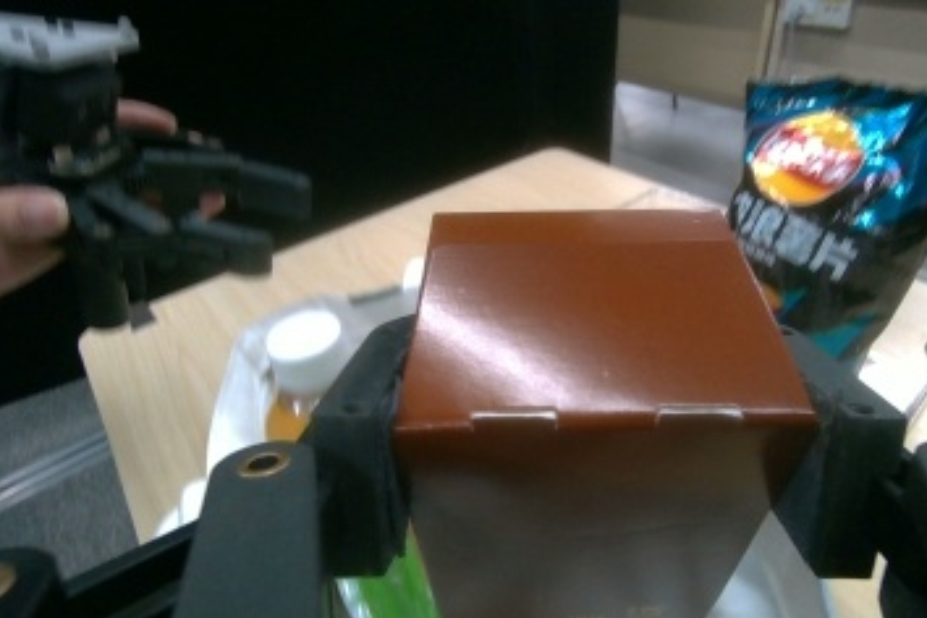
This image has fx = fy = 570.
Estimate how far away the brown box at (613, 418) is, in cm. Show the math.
Actual span ≈ 5.3 cm
Edge pixels: (399, 418), (813, 418)
Span in the image = 813 − 399 = 414 px
Depth = focal length × actual span / span in the image = 570 × 5.3 / 414 = 7.3 cm
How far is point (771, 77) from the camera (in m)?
1.600
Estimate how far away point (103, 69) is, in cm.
27.4
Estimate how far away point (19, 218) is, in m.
0.243
